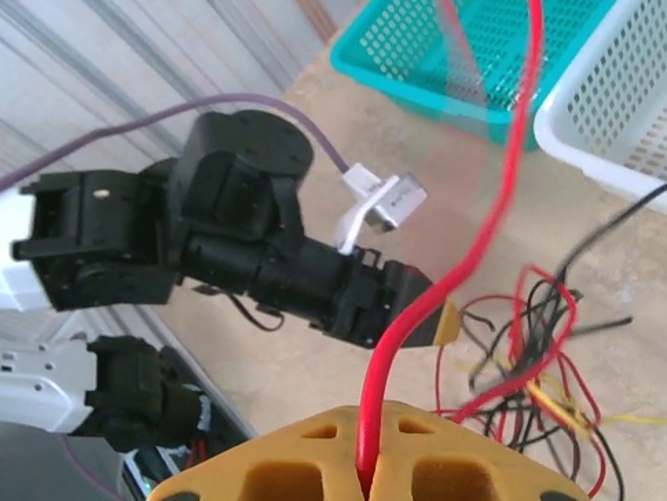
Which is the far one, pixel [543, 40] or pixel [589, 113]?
pixel [543, 40]
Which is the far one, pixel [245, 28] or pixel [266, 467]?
pixel [245, 28]
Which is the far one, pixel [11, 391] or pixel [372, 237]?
pixel [372, 237]
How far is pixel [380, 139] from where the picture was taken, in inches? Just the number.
25.5
